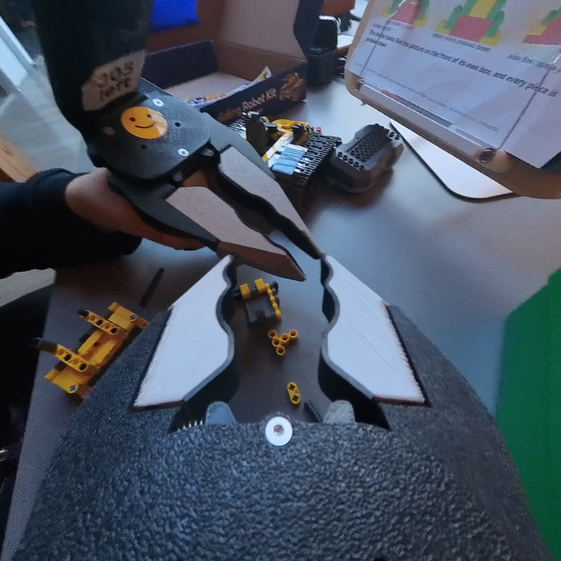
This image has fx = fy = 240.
Looking at the spot at x=542, y=238 and the spot at x=4, y=391, the one further back is the spot at x=4, y=391.
Looking at the spot at x=329, y=1 and the spot at x=412, y=470, the one further back is the spot at x=329, y=1.
Looking at the spot at x=277, y=247 and the spot at x=0, y=93, the one further back is the spot at x=0, y=93.
The spot at x=298, y=323 appears at a camera distance of 22 centimetres.
distance from the spot at x=4, y=391 to the spot at x=329, y=1 is roughly 104 centimetres
The real-world distance between the spot at x=298, y=323 and the spot at x=542, y=238 is approximately 26 centimetres.
